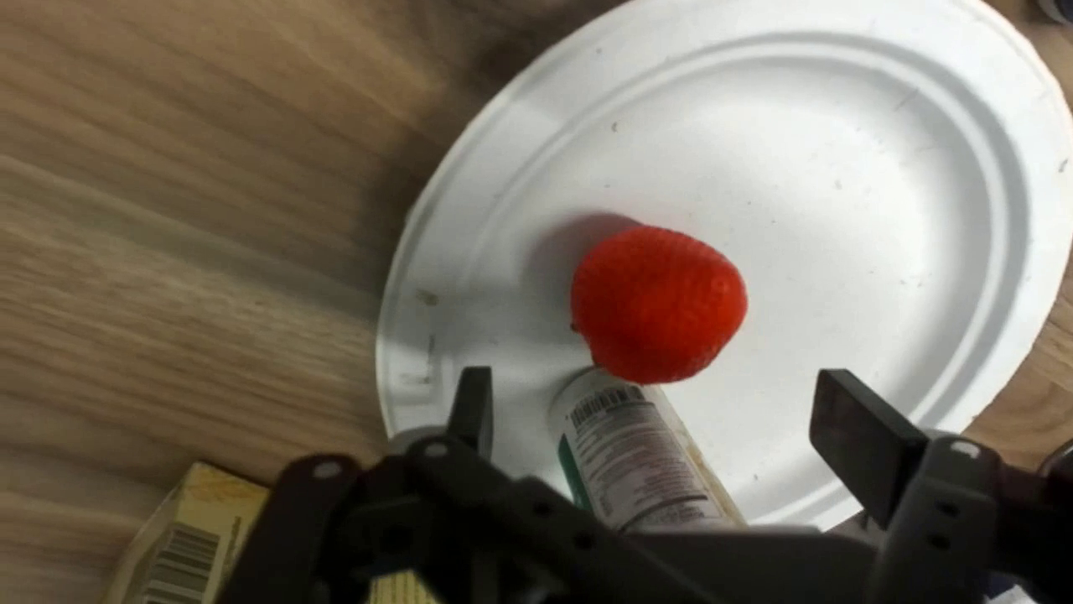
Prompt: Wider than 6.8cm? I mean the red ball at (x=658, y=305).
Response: no

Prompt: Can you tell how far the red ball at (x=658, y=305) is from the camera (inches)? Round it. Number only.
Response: 6

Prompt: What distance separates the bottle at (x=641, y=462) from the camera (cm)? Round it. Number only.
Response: 17

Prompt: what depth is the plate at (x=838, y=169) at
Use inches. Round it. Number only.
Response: 7

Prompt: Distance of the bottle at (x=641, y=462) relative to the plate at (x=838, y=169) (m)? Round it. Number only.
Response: 0.11

